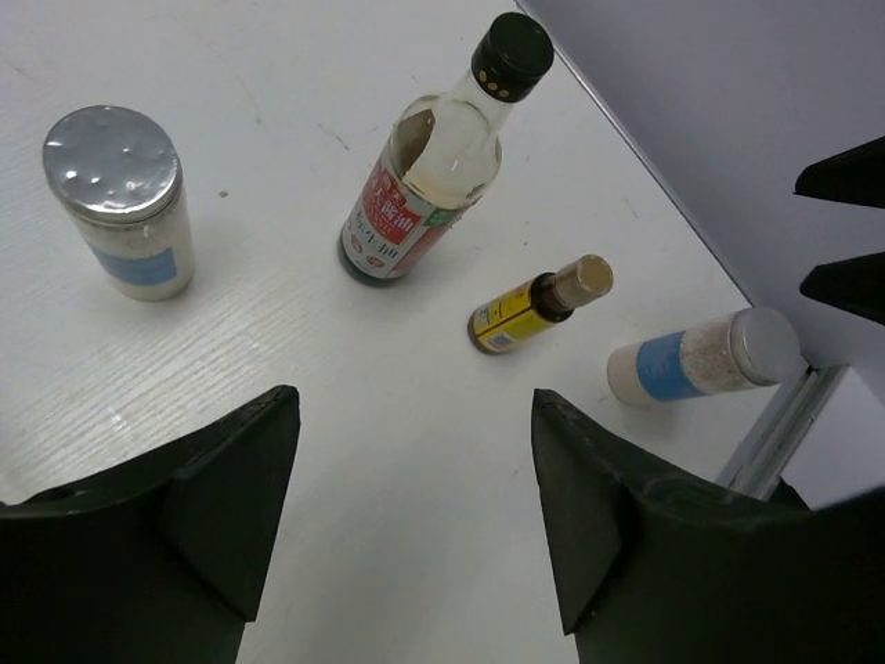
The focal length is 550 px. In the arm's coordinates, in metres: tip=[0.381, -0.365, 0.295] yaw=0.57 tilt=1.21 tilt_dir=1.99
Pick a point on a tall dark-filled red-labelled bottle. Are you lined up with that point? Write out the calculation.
Tall dark-filled red-labelled bottle: at (430, 166)
Where the gripper would land if lowered vertically: (287, 462)
Offset right in the image ≈ 0.041 m
Offset up in the image ≈ 0.146 m
Image right, in the arm's axes = (cos(yaw), sin(yaw)) = (cos(0.57), sin(0.57)) = (0.842, 0.540)
Image up, in the arm's axes = (-sin(yaw), cos(yaw)) = (-0.540, 0.842)
Move = offset right × image right + offset up × image up = 0.041 × (0.842, 0.540) + 0.146 × (-0.540, 0.842) = (-0.044, 0.145) m
Goal = tip + move = (0.381, -0.365) + (-0.044, 0.145) = (0.337, -0.220) m
Length of the move = √((-0.044)² + 0.145²) = 0.152 m
Lined up (within 0.02 m)? 0.152 ≥ 0.02, so no
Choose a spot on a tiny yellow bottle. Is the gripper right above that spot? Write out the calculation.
Tiny yellow bottle: at (533, 309)
Where the gripper would land if lowered vertically: (287, 462)
Offset right in the image ≈ 0.146 m
Offset up in the image ≈ 0.102 m
Image right, in the arm's axes = (cos(yaw), sin(yaw)) = (cos(0.57), sin(0.57)) = (0.842, 0.540)
Image up, in the arm's axes = (-sin(yaw), cos(yaw)) = (-0.540, 0.842)
Move = offset right × image right + offset up × image up = 0.146 × (0.842, 0.540) + 0.102 × (-0.540, 0.842) = (0.068, 0.165) m
Goal = tip + move = (0.381, -0.365) + (0.068, 0.165) = (0.449, -0.200) m
Length of the move = √(0.068² + 0.165²) = 0.178 m
Lined up (within 0.02 m)? 0.178 ≥ 0.02, so no
